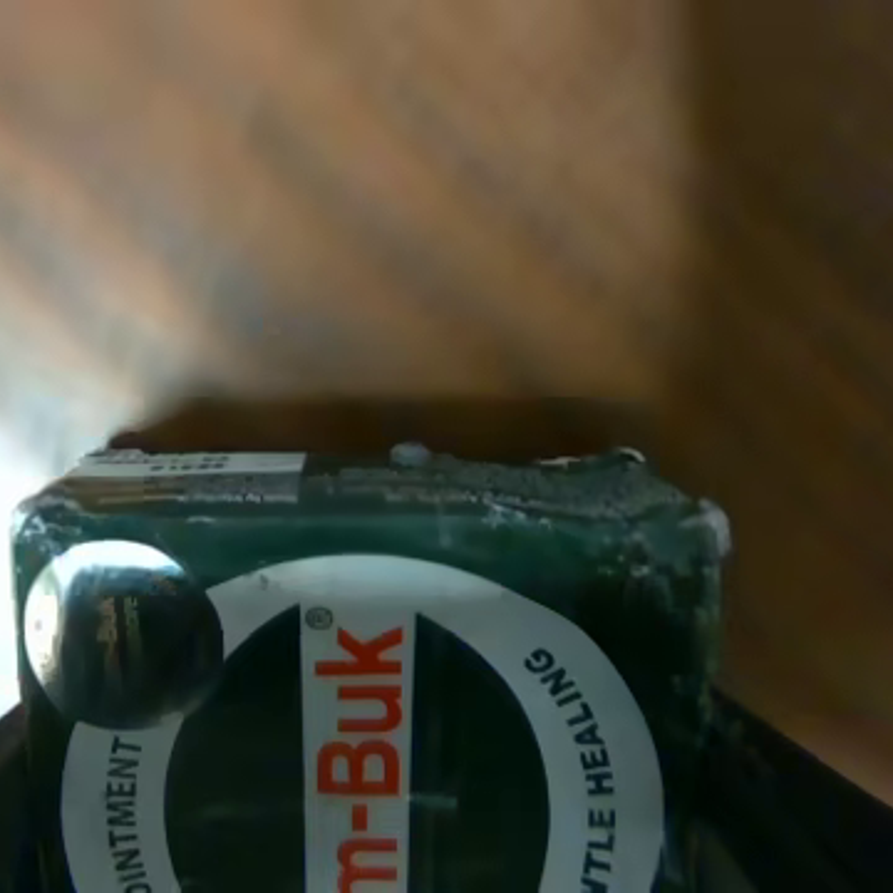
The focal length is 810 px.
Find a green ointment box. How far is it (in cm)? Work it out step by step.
Position in the image: (393, 537)
Opposite edges: (21, 668), (713, 668)
Size in the image = 713 - 21 = 692 px
Physical size ≈ 5.7 cm
Depth = focal length × physical size / size in the image = 810 × 5.7 / 692 = 6.7 cm
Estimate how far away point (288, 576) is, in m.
0.06
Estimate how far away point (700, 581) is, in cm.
6.4
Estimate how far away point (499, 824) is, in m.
0.07
